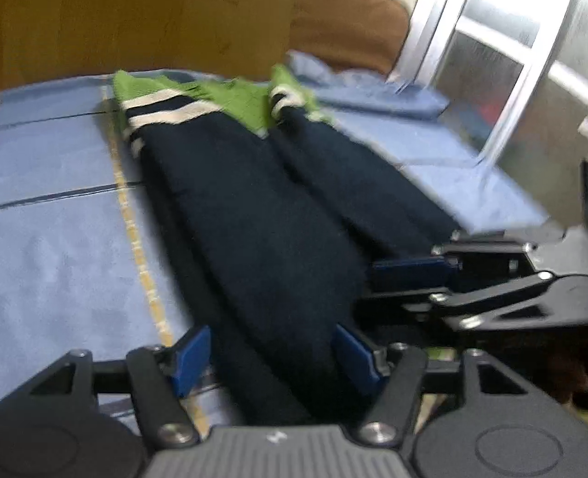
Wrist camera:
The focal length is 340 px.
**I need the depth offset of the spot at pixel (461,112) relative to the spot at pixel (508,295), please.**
54.6 centimeters

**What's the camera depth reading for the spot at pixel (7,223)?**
16.6 centimeters

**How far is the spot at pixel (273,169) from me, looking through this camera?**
27.1 centimeters

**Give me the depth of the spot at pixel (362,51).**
61.1 centimeters

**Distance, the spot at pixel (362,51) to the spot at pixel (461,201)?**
41.8 centimeters

